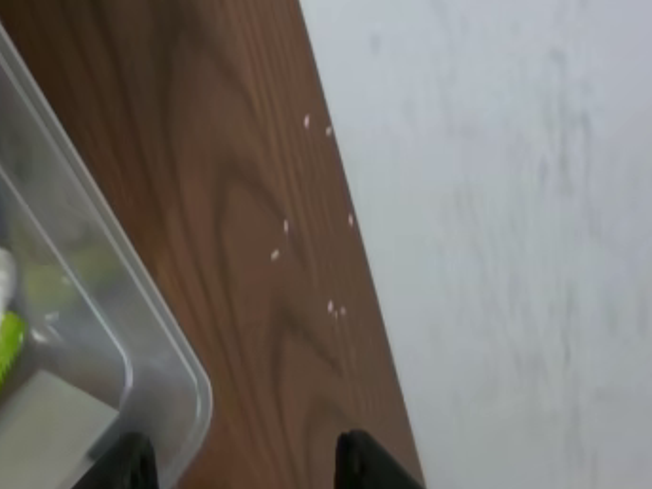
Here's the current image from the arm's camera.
In the comparison between the spot at pixel (x=446, y=247) and the spot at pixel (x=122, y=452), the closer to the camera is the spot at pixel (x=122, y=452).
The Euclidean distance from the spot at pixel (x=296, y=163) to the spot at pixel (x=470, y=40) measures 12 cm.
Along the camera's viewing axis, the spot at pixel (x=372, y=135) is 41 cm out.
